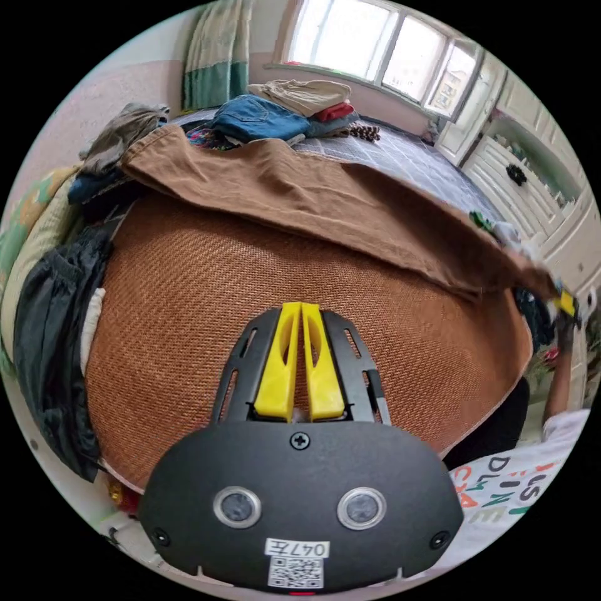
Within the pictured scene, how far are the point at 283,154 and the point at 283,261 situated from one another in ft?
1.323

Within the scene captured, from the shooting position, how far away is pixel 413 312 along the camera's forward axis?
29.4 centimetres

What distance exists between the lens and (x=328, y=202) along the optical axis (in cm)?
40.6

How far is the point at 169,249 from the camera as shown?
257 mm

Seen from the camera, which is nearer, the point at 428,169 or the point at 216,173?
the point at 216,173

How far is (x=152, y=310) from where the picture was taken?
213mm

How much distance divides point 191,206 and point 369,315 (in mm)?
417

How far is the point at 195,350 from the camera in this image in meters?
0.202

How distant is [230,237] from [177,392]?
25.9cm

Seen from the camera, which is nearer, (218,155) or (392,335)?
(392,335)

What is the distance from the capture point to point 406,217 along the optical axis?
48.8cm

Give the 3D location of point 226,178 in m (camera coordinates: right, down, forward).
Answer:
(-0.205, -0.341, 0.381)

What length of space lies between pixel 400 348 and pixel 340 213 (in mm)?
331

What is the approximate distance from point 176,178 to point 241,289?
33.1 centimetres

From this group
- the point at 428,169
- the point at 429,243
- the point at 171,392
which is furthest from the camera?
the point at 428,169

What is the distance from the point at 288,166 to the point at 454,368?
2.160 feet

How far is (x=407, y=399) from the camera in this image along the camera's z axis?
23.1 centimetres

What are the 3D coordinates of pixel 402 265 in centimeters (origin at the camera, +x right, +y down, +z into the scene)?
(20.5, -7.9, 32.2)

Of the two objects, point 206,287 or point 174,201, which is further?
point 174,201

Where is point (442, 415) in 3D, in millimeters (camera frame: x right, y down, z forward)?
(268, 210, 229)

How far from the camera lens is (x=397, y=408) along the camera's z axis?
0.730ft

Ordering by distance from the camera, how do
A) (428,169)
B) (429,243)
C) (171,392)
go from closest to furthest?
(171,392)
(429,243)
(428,169)

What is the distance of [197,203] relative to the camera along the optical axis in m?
0.296
